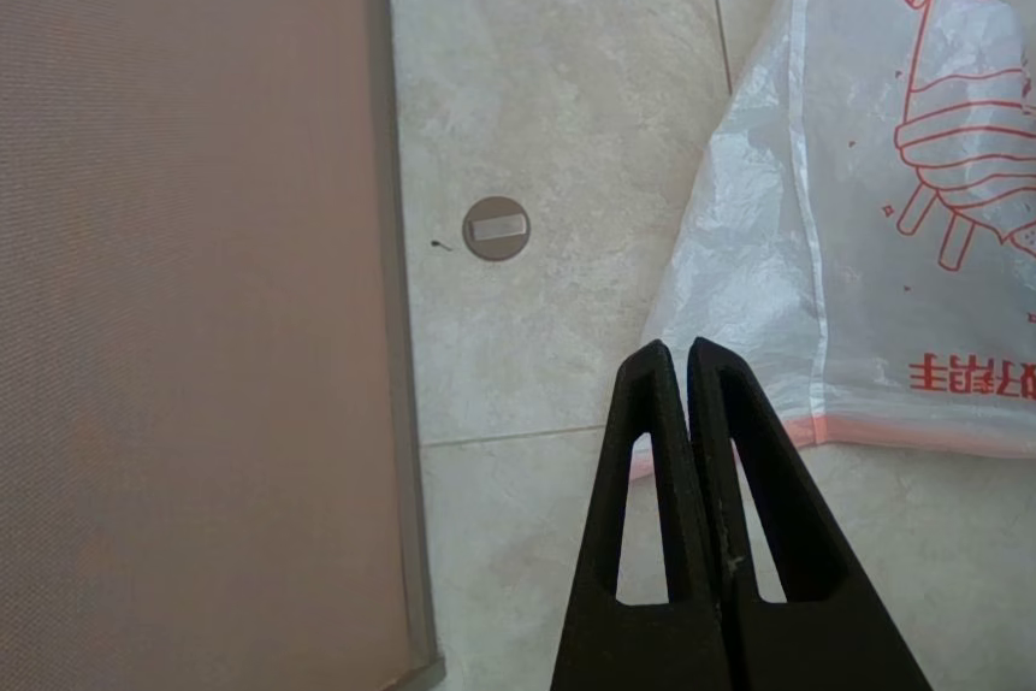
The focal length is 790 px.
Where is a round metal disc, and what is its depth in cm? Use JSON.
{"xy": [496, 226], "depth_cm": 69.7}
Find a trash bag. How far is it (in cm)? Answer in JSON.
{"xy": [870, 263], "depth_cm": 57.4}
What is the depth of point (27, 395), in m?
0.260
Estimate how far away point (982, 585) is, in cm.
63.2
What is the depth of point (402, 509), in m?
0.587
